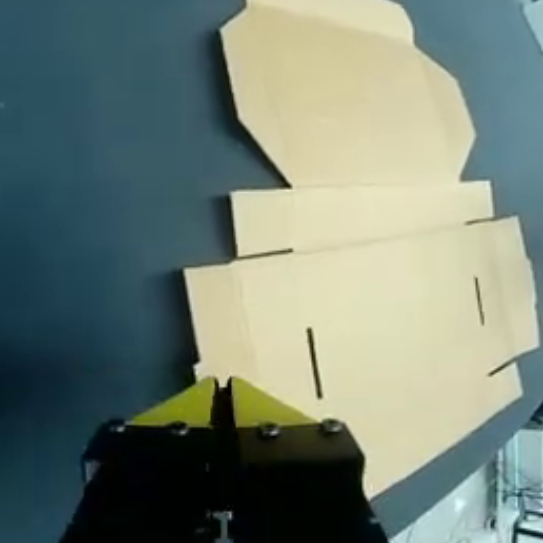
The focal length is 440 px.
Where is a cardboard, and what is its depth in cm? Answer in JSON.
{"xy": [325, 215], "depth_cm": 28.0}
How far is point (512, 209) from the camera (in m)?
0.407
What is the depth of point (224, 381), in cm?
22.4
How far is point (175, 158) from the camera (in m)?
0.243
